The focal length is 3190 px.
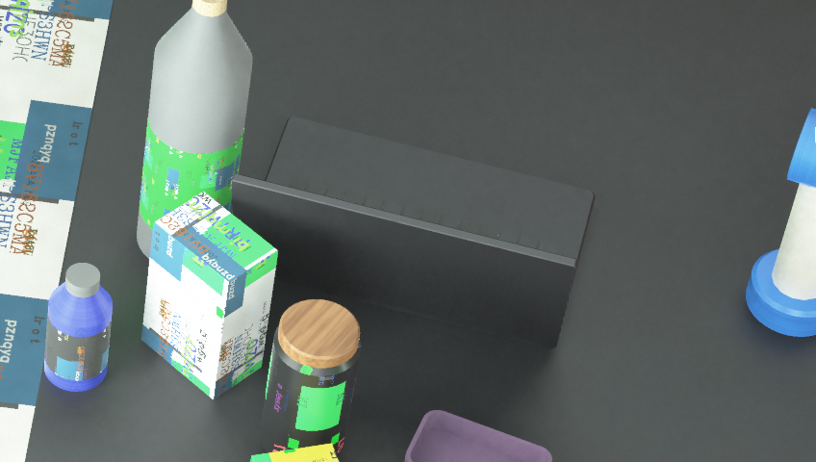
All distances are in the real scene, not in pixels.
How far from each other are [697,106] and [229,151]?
57.2 centimetres

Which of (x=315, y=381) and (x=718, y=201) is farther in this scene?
(x=718, y=201)

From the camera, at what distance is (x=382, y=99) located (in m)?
3.178

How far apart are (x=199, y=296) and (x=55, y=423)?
6.82 inches

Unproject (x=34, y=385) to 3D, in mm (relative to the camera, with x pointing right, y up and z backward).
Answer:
(-436, -180, -3727)

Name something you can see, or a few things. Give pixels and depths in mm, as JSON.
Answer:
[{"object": "bottle", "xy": [194, 115], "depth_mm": 2836}, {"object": "jar", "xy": [311, 377], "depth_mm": 2738}]

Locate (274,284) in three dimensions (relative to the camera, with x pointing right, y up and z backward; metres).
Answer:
(-0.125, -0.050, -2.984)

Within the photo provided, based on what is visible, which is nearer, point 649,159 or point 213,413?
point 213,413

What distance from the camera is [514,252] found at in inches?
110.03

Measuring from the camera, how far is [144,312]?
2.886 metres

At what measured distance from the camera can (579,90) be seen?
3.225 meters

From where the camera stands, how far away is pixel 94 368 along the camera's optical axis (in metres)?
2.847

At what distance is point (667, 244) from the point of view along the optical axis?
308.8 centimetres

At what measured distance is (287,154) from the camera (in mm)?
3090

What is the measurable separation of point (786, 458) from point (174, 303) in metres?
0.576

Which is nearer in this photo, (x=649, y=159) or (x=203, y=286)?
(x=203, y=286)

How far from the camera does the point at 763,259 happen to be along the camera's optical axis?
9.978 ft

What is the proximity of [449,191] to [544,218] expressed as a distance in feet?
0.312
